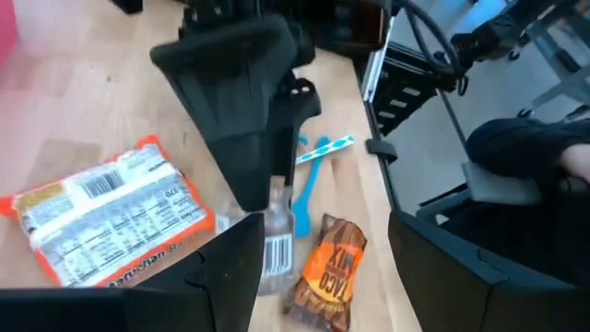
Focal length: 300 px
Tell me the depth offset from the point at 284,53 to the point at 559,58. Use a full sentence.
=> The depth of the point at 559,58 exceeds that of the point at 284,53 by 290.5 cm.
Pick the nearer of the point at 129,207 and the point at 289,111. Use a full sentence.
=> Of the point at 129,207 and the point at 289,111, the shallower in depth is the point at 289,111.
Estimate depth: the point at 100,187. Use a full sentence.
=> The camera depth at the point at 100,187 is 25.3 cm.
